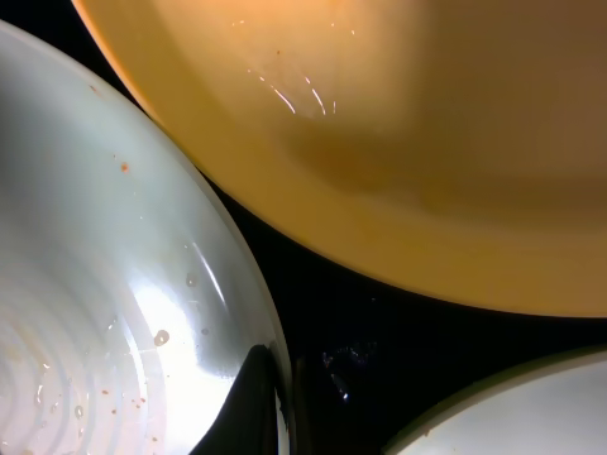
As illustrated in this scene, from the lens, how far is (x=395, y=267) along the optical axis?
0.082 meters

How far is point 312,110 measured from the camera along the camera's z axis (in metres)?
0.084

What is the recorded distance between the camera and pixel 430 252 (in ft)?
0.279

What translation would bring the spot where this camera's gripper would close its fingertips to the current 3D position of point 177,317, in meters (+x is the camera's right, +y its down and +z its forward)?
(-0.022, -0.013, 0.001)

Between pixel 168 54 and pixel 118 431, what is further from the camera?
pixel 118 431

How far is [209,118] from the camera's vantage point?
3.04 inches

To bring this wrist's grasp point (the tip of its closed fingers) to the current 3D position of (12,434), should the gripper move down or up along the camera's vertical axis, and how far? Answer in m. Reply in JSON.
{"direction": "down", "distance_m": 0.022}

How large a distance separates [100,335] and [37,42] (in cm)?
6.7

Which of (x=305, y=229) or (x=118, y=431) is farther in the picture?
(x=118, y=431)

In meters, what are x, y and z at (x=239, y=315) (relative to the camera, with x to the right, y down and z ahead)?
(-0.015, 0.020, 0.092)

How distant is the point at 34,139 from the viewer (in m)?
0.086

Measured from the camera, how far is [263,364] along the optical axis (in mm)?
83

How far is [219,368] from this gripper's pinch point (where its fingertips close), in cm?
1.3

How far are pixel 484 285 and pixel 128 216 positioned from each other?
76mm

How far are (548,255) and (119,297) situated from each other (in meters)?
0.094

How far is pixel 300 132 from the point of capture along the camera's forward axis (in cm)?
8.4

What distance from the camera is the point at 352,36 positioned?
0.082m

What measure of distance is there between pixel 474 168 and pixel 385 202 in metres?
0.020

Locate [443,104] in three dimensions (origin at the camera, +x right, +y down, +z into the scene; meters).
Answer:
(0.029, -0.025, 0.086)

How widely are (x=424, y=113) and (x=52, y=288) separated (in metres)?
0.095

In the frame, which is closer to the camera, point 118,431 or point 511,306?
point 511,306

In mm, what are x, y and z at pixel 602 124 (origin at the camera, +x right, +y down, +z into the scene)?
(60, -21, 87)

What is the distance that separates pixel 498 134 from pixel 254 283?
0.197 feet

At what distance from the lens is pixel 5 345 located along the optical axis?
10.0cm

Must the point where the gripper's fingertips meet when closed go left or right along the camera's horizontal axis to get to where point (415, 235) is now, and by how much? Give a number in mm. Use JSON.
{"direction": "right", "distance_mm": 30}
